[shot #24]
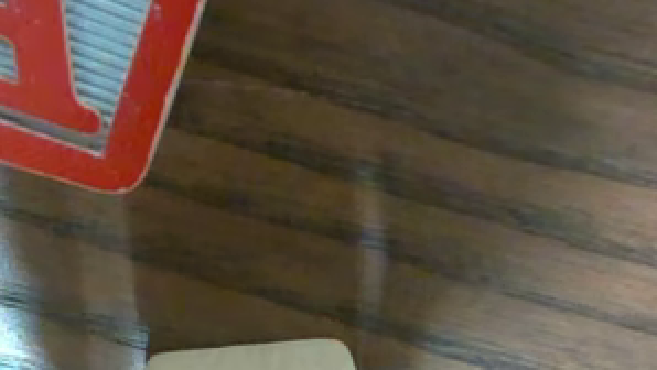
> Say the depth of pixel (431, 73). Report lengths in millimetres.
93 mm.
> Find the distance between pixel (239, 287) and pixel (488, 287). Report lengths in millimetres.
35 mm.
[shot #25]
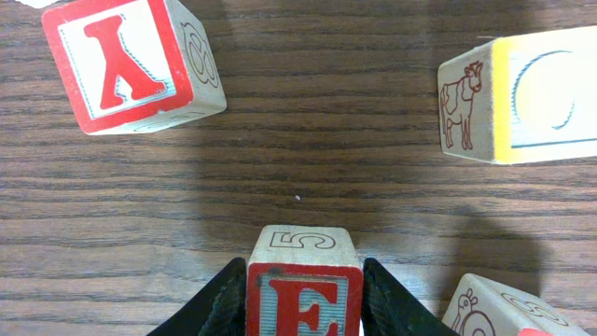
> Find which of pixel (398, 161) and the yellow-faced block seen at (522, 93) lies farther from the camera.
Pixel (398, 161).
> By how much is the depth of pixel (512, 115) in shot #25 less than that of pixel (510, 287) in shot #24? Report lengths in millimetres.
33 mm.
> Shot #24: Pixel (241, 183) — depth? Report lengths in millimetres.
93 mm.
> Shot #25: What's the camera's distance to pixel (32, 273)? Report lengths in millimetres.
112 mm.
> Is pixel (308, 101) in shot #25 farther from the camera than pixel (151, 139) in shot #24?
Yes.
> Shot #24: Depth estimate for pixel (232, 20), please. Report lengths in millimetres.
87 mm.
